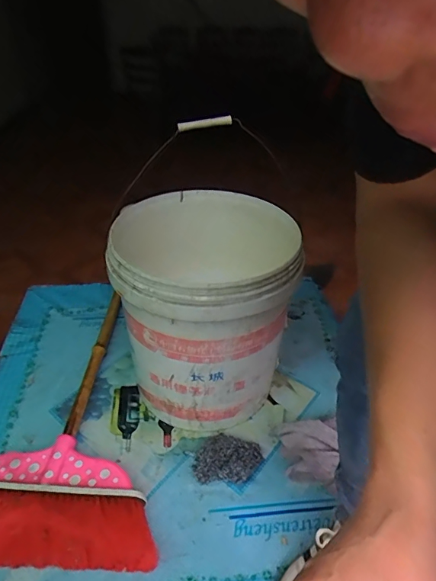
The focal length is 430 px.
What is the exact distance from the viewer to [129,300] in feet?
1.95

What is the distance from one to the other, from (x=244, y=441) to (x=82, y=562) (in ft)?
0.93

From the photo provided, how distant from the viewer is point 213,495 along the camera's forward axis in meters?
0.65

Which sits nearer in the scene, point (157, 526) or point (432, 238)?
point (432, 238)

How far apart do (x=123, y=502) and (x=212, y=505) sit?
0.13 m

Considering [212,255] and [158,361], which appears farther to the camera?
[212,255]

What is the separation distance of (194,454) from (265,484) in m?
0.12

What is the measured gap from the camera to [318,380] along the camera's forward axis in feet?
2.77

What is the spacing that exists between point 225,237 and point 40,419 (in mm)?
465

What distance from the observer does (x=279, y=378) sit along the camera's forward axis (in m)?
0.84

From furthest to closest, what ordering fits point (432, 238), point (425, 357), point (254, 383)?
point (254, 383), point (432, 238), point (425, 357)

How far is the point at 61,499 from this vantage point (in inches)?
23.54

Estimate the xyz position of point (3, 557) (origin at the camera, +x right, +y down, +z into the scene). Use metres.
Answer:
(-0.276, 0.343, 0.548)

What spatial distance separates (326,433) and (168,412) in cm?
26.4

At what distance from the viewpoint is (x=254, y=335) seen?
2.062ft

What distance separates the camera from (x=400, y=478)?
0.681 feet

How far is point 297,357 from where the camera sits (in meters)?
0.90

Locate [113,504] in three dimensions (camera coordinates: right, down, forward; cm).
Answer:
(-14.6, 29.8, 59.5)

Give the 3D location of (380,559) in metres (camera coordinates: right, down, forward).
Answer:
(0.070, 0.116, 0.185)

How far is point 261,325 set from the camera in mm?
626

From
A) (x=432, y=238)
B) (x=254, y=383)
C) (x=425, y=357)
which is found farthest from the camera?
(x=254, y=383)

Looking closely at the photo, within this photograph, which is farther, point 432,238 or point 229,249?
point 229,249

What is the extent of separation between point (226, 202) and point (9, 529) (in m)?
0.60
